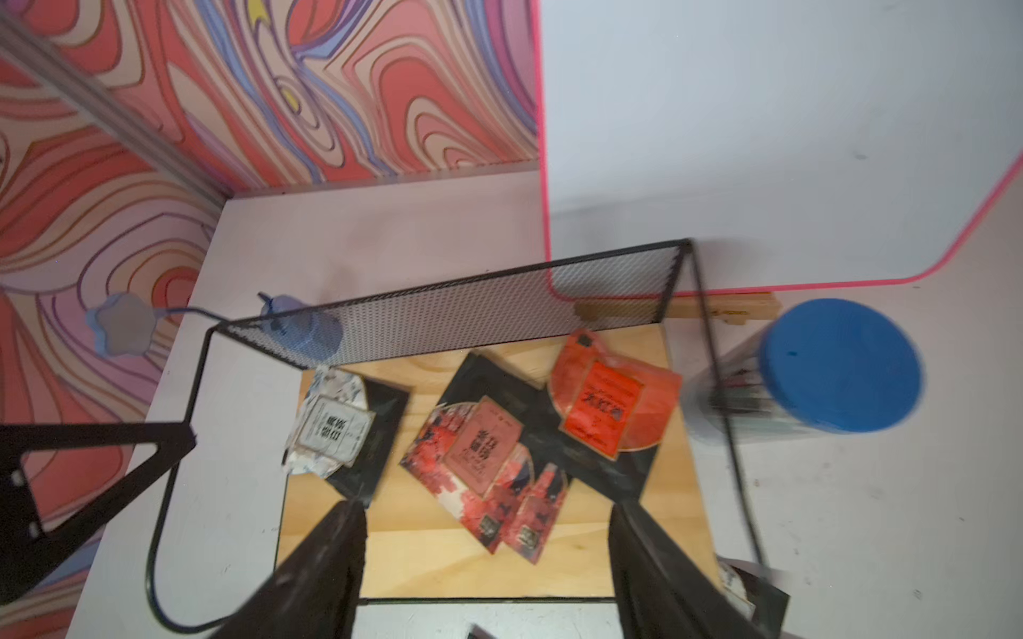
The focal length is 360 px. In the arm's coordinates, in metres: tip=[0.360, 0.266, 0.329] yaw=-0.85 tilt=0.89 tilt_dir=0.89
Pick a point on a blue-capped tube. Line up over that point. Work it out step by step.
Blue-capped tube: at (840, 365)
Spot straight below the gripper: (544, 502)
Gap right in the picture ≈ 0.161 m
Gap up in the picture ≈ 0.064 m
Picture right, in the arm's axes = (cos(yaw), sin(yaw)) = (cos(-0.85), sin(-0.85)) = (0.660, -0.751)
Picture up, in the arm's axes = (-sin(yaw), cos(yaw)) = (0.751, 0.660)
Move = gap right * picture right + gap up * picture up = 0.161 * (0.660, -0.751) + 0.064 * (0.751, 0.660) = (0.154, -0.079) m
Goal = tip + move = (0.360, 0.266) + (0.154, -0.079) = (0.514, 0.187) m
Distance to move = sqrt(0.154^2 + (-0.079)^2) = 0.173 m
Lined up before moving (within 0.02 m)? 0.173 >= 0.02, so no
